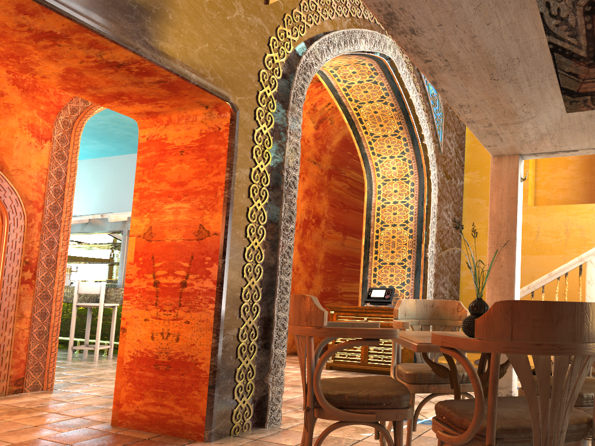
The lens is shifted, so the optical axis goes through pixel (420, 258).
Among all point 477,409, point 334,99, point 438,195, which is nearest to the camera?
point 477,409

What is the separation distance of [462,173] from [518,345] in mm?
8307

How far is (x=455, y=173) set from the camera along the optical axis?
31.5ft

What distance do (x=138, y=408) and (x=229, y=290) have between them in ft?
4.24

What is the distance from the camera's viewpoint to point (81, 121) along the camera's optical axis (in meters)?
6.01

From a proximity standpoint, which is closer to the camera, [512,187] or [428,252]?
[512,187]

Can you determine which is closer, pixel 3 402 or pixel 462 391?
pixel 462 391

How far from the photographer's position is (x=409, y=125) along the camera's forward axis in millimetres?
7688

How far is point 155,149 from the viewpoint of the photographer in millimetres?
4408

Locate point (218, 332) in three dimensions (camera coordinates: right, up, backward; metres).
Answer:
(-1.58, -0.59, -3.96)

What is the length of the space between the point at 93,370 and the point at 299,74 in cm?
554

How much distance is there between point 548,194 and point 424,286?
12.2 ft

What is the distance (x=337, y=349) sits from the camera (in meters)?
2.53

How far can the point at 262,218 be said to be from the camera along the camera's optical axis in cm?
439

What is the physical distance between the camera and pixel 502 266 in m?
4.31

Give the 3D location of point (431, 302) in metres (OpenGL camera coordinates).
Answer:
(0.13, -0.36, -4.11)

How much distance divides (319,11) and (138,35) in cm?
236

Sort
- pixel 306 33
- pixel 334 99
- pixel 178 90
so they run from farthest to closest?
pixel 334 99, pixel 306 33, pixel 178 90

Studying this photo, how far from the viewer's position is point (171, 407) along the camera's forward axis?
159 inches

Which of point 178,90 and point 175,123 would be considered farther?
point 175,123

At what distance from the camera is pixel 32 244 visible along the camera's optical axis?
5.61m

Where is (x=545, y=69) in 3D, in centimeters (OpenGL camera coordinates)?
(75, 113, -296)

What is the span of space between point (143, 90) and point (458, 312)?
3047 mm
